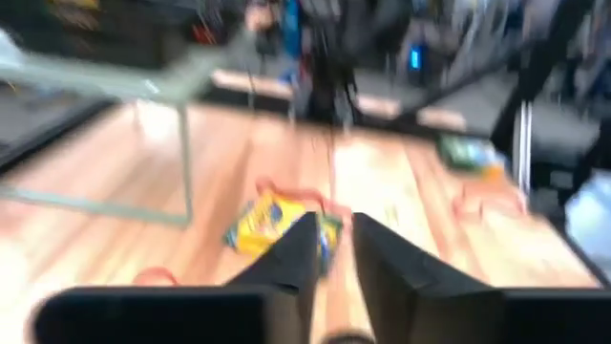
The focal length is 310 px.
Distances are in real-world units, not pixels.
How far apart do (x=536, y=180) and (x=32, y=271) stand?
797 mm

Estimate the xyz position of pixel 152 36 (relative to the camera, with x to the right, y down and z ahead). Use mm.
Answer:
(-134, -119, 264)

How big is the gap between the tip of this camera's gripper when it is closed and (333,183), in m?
0.34

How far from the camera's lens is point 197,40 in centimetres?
36.6

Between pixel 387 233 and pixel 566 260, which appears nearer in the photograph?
pixel 387 233

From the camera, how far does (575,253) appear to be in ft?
1.35

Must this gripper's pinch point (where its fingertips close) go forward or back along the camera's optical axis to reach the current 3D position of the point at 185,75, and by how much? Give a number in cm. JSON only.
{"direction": "forward", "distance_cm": 18.4}

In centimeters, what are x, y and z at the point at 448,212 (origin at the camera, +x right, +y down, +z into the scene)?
(20.1, 5.4, 44.2)

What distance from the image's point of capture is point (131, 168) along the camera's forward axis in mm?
407

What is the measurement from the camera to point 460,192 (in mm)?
491

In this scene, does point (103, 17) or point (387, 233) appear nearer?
point (387, 233)

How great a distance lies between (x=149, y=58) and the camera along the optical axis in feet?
0.91

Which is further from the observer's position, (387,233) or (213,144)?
(213,144)

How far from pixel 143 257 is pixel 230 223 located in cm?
9.5

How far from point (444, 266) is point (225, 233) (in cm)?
30.3

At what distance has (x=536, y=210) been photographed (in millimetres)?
477

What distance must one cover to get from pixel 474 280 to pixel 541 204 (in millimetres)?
551

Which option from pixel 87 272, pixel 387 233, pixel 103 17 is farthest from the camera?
pixel 87 272

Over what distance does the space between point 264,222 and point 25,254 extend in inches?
8.69

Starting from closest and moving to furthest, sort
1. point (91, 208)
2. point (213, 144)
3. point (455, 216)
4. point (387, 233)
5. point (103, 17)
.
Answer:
point (387, 233)
point (103, 17)
point (91, 208)
point (455, 216)
point (213, 144)

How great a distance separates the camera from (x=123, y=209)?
34.5 centimetres

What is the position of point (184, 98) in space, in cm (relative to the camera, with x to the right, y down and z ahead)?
(-10.5, -6.4, 26.2)

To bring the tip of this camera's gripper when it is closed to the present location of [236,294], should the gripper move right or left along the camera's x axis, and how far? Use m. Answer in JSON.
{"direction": "left", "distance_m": 0.018}

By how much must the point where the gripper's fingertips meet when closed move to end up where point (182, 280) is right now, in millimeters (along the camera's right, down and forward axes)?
(-127, 80, 177)

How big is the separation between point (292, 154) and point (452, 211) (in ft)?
0.84

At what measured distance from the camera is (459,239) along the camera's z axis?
399 millimetres

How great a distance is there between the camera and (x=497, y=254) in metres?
0.39
